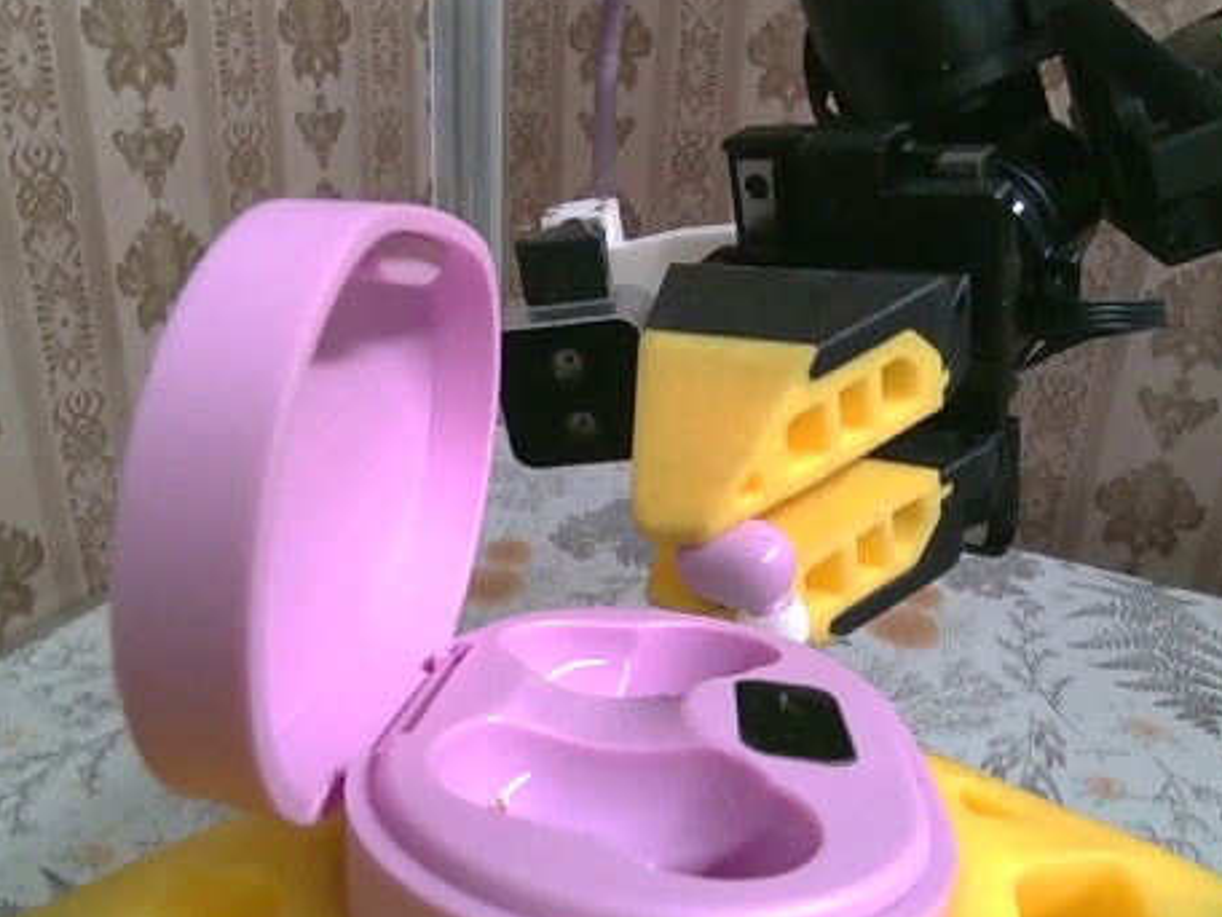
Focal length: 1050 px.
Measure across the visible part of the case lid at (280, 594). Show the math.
Actual span ≈ 3.5 cm
Edge pixels: (236, 806), (364, 205)
Span in pixels = √((364 − 236)² + (806 − 205)²) = 614 px
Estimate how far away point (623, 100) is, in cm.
77.4
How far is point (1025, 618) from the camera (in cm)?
60.5
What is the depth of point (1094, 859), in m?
0.069
